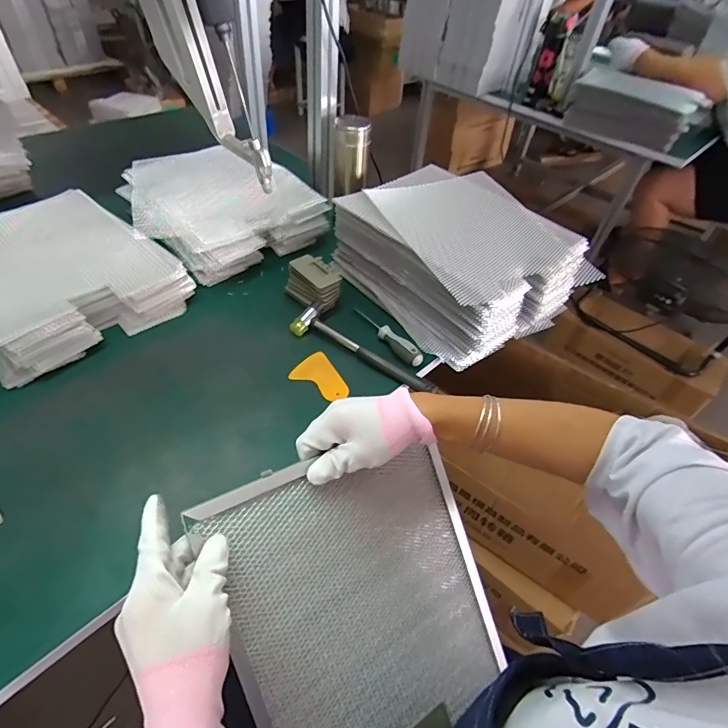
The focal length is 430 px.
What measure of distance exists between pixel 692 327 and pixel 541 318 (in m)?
1.245

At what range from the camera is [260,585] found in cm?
36.0

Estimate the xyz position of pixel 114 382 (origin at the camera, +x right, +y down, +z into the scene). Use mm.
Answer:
(-340, 25, 580)

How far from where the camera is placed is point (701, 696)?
218mm

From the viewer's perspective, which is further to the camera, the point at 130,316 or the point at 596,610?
the point at 596,610

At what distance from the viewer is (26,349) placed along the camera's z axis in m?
0.544

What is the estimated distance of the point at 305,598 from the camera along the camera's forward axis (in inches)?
14.99

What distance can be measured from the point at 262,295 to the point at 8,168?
619 millimetres

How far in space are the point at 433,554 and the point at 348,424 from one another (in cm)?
19.3

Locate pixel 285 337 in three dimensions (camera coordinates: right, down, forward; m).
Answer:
(-0.124, -0.041, 0.671)

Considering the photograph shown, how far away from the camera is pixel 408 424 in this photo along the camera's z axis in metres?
0.373

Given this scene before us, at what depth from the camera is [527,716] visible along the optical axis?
0.263m

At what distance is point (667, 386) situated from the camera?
1.494 meters

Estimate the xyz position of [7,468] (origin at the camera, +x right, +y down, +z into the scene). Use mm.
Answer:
(-411, 120, 492)

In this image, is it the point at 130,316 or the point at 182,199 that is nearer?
the point at 130,316

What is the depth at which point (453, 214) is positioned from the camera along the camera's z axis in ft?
2.464

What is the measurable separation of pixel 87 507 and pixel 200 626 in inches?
11.05

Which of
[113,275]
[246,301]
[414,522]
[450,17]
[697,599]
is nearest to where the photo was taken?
[697,599]

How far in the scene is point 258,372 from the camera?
24.48 inches

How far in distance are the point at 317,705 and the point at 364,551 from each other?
13.3cm

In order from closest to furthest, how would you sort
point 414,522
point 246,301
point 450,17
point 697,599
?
point 697,599, point 414,522, point 246,301, point 450,17

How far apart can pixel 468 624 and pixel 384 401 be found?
0.285 meters

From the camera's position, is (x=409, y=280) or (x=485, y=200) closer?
(x=409, y=280)
